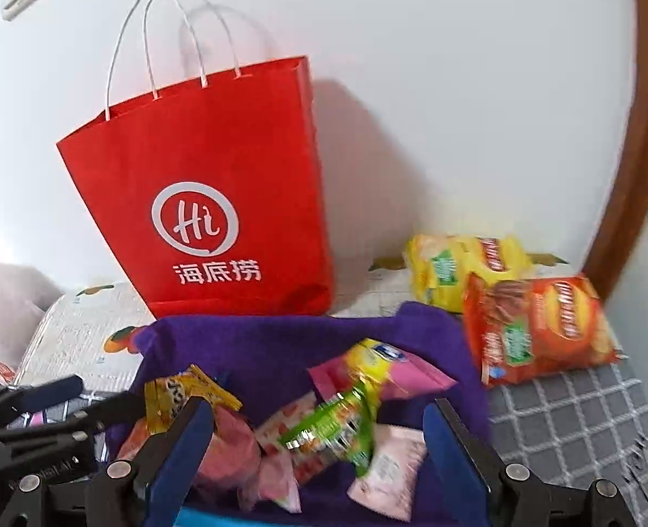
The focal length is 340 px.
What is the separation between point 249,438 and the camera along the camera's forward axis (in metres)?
0.224

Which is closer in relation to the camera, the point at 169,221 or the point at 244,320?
the point at 169,221

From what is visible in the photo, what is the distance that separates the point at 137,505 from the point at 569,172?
54.9cm

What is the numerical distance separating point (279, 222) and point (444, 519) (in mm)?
279

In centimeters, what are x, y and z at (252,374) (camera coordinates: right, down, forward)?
(-7.4, 11.2, 32.8)

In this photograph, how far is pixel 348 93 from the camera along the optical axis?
0.334 metres

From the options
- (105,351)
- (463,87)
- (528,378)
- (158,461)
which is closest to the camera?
(158,461)

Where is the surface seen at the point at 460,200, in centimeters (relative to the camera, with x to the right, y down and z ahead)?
(18.0, -8.8, 42.0)

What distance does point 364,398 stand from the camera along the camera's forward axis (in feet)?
0.728

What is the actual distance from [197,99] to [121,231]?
15.8 cm

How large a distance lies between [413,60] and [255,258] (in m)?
0.270

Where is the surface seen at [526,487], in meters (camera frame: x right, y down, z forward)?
(0.050, 0.051, 0.057)

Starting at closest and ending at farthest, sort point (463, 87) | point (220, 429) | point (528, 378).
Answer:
point (220, 429) < point (528, 378) < point (463, 87)

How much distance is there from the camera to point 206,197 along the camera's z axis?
27.3 cm

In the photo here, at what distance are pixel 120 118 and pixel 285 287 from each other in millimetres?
228

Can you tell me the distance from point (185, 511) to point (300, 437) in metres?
0.104

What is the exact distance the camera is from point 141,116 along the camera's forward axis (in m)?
0.220

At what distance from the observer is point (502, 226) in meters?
0.444

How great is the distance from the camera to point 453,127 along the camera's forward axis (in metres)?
0.357

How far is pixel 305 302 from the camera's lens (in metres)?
0.362

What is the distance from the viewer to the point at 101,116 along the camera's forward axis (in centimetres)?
26.9

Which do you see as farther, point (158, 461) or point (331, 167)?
point (331, 167)
